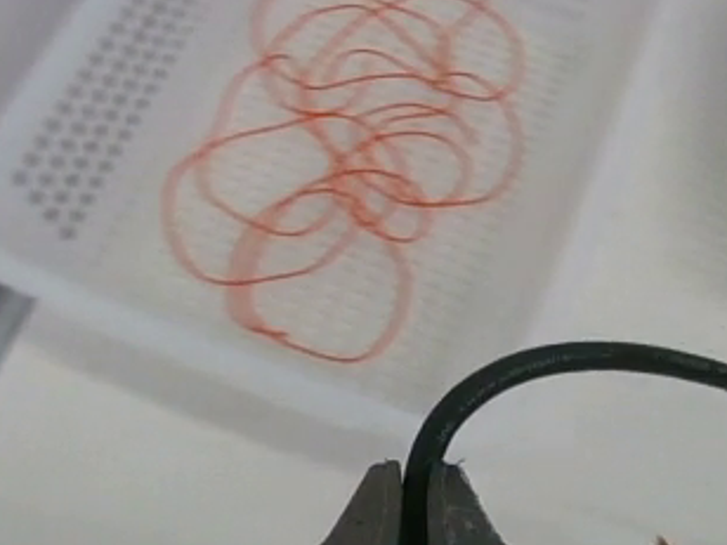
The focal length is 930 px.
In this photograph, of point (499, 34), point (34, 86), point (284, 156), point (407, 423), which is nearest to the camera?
point (407, 423)

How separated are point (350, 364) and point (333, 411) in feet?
0.378

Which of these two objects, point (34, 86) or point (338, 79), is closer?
point (34, 86)

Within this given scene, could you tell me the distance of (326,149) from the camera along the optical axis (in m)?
0.541

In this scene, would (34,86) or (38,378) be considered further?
(38,378)

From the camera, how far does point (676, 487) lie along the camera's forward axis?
1.479 feet

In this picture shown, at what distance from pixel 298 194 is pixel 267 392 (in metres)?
0.178

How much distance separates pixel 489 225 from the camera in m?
0.518

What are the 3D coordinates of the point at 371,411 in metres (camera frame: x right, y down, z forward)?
(0.003, 0.055, 0.362)

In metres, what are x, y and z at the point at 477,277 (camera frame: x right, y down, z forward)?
(0.062, 0.003, 0.503)

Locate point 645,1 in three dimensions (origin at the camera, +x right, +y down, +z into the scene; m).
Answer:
(0.153, -0.146, 0.508)

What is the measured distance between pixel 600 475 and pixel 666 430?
0.044 meters

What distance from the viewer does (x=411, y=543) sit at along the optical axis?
12.4cm

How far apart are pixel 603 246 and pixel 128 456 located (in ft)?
0.917

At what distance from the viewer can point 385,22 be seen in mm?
588

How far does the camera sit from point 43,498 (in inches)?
17.96

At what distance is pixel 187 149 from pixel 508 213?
18.6cm

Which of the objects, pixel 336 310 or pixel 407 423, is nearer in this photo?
pixel 407 423

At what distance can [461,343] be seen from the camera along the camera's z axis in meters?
0.484

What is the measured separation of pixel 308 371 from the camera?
0.479 m

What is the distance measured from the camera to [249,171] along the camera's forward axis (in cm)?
53.9

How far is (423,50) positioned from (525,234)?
13.9cm

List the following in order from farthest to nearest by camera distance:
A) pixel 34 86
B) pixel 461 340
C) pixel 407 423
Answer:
pixel 461 340, pixel 34 86, pixel 407 423
